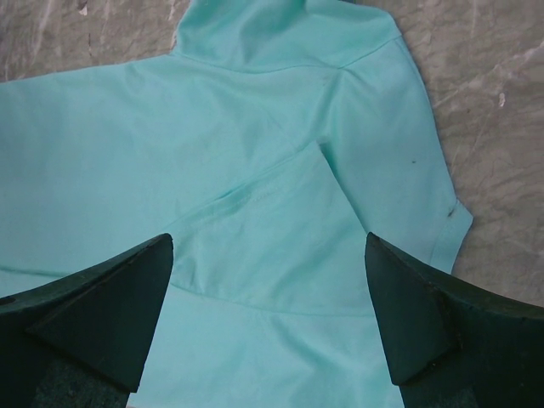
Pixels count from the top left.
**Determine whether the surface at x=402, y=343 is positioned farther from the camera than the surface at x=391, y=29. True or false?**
False

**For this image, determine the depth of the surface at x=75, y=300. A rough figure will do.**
0.08 meters

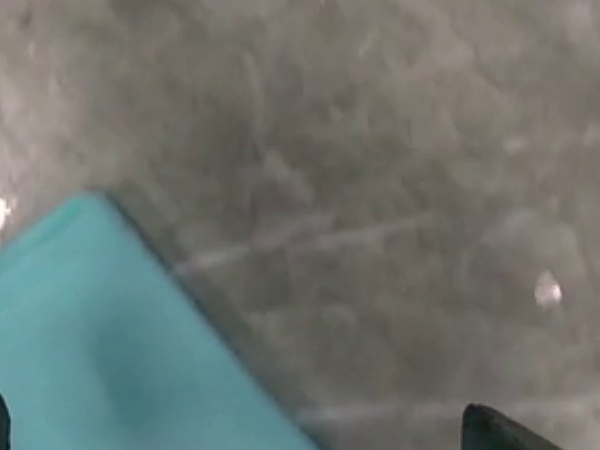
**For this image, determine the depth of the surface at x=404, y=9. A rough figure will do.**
0.17 meters

